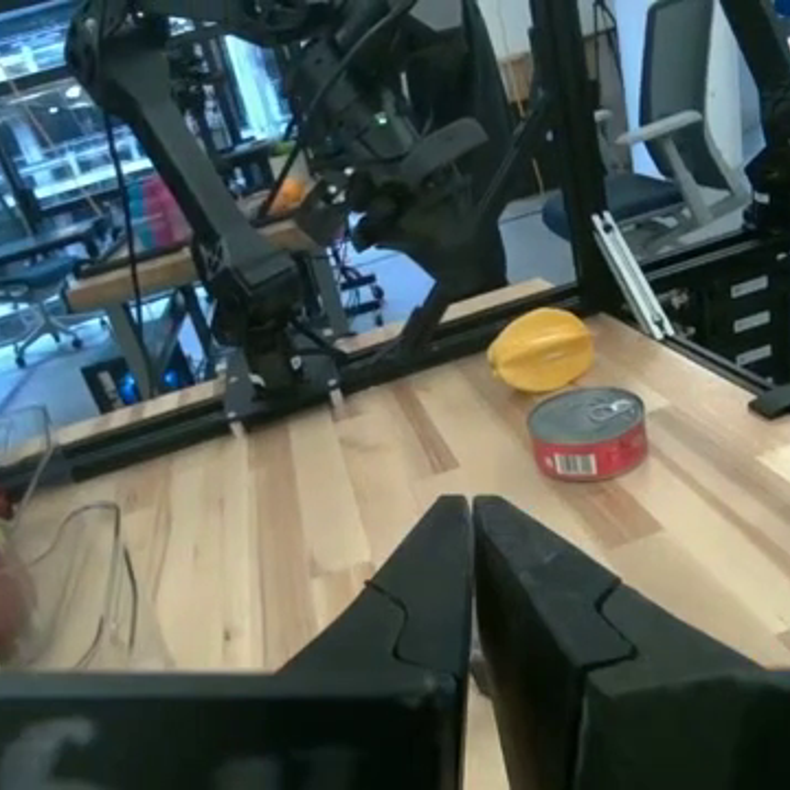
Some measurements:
### the red can broader than 5 centimeters
Yes or no?
Yes.

### What is the distance between the camera and the red can?
~51.0 centimeters.

